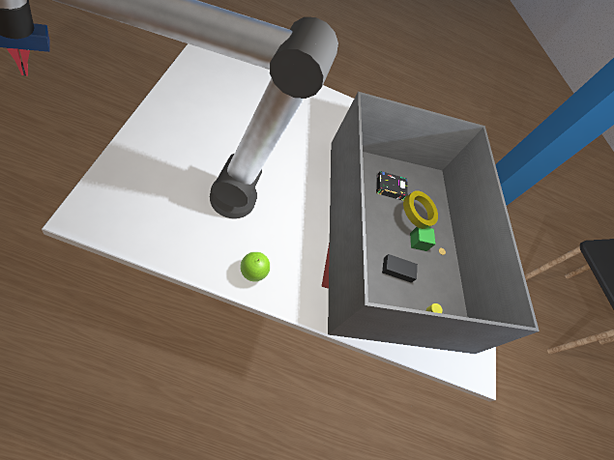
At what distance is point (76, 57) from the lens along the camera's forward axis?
2.16 m

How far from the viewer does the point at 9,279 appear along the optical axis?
157.3 cm

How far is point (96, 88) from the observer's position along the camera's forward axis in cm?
209.9

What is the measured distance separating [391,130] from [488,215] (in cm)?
36.7

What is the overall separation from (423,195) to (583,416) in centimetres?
164.7

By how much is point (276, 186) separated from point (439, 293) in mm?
535

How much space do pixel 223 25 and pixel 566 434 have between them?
2.26 meters

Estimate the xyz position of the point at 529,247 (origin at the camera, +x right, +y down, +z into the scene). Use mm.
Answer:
(1334, 105, 2455)

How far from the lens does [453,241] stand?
1.23 m

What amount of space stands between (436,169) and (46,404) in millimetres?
1541

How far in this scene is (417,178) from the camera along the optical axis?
51.44 inches

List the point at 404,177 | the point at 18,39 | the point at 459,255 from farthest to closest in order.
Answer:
the point at 404,177 → the point at 459,255 → the point at 18,39

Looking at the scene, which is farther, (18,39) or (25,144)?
(25,144)

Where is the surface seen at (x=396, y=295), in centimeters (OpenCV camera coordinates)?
(23.6, 17.0, 108.0)

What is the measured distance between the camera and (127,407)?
1496 mm

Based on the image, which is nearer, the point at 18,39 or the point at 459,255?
the point at 18,39

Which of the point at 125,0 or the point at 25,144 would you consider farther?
the point at 25,144

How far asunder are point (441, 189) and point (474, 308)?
1.326 feet

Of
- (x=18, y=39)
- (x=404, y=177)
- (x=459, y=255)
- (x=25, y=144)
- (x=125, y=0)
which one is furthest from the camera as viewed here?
(x=25, y=144)

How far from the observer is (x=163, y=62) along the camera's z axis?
2320mm

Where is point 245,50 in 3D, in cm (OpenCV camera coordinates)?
(-10.0, -29.1, 64.8)

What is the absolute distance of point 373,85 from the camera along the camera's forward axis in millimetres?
2772

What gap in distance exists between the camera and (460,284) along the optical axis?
1156 millimetres
